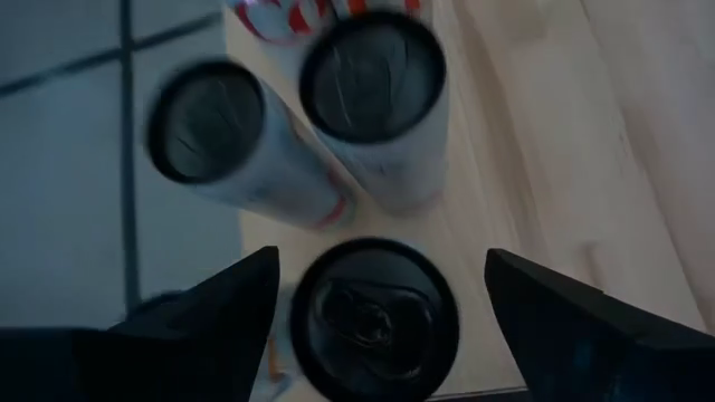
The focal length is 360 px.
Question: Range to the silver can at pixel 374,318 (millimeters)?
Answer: 111 mm

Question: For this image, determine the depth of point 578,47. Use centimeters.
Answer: 41.2 cm

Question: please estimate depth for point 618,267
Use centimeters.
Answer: 36.2 cm

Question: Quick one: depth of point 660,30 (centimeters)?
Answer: 39.6 cm

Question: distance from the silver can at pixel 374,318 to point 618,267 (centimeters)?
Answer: 36.0 cm

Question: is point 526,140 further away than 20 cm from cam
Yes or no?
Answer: Yes

